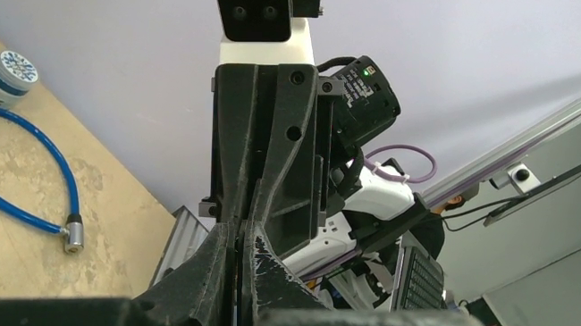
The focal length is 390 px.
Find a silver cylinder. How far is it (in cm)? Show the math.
Pixel: (74, 238)
Edge pixels: (74, 222), (74, 254)
Apparent size = 254 - 222 = 32 px
Real size ≈ 4.5 cm
Depth = focal length · real size / apparent size = 390 · 4.5 / 32 = 54.8 cm
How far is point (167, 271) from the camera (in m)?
0.705
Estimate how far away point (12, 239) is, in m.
0.489
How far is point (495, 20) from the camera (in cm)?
68.5
